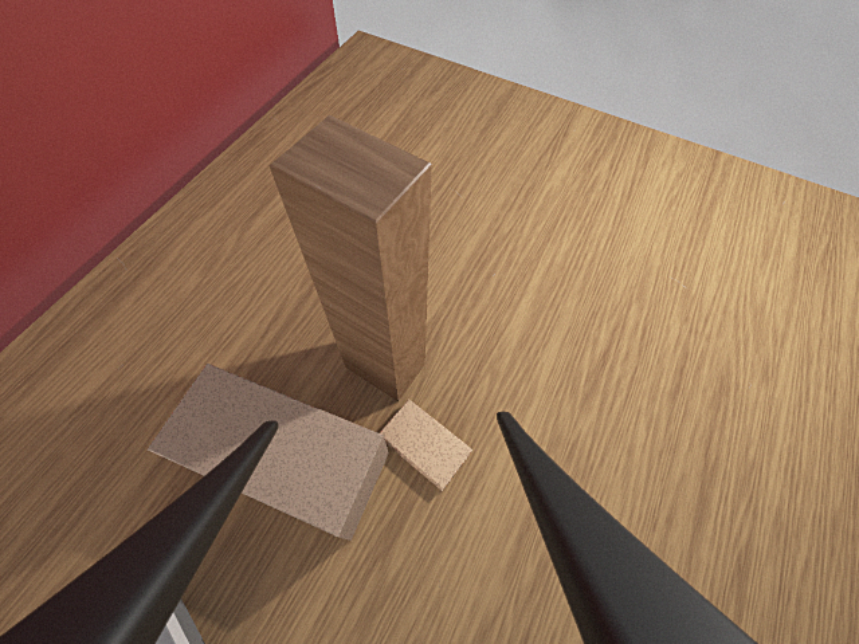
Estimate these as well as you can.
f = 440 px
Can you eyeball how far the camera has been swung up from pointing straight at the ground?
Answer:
28 deg.
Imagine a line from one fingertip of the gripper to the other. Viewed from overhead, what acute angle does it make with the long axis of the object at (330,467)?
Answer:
24 deg.
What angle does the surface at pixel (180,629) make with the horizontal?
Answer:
90 deg.
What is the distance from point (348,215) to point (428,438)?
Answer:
22.5 cm.
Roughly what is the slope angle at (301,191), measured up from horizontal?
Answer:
89 deg.
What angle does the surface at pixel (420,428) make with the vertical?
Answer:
90 deg.
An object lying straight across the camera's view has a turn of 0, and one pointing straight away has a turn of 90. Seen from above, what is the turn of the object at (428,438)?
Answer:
39 deg.
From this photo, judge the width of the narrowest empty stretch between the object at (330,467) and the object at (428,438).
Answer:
0.5 cm.
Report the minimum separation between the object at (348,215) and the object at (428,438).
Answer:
0.8 cm.
